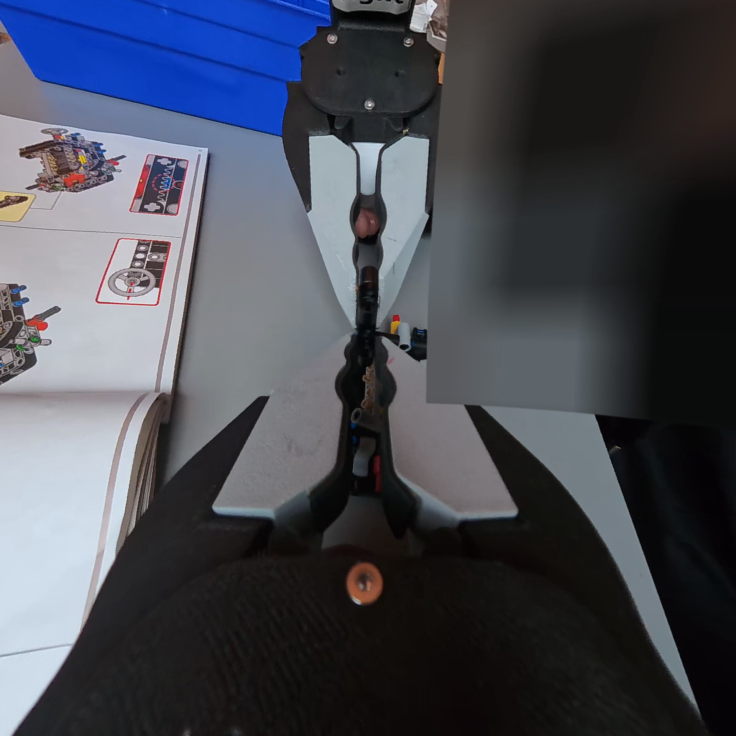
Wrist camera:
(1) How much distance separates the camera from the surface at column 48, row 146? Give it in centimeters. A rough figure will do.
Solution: It's about 24 cm away.
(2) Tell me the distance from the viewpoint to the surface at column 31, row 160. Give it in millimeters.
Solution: 229 mm from the camera.
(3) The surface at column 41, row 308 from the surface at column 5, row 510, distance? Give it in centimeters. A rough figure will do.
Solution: ~12 cm
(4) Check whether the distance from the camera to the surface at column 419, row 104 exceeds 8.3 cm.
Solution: Yes
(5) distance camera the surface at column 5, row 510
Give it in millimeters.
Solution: That's 108 mm.
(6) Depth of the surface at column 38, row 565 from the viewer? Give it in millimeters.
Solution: That's 106 mm.
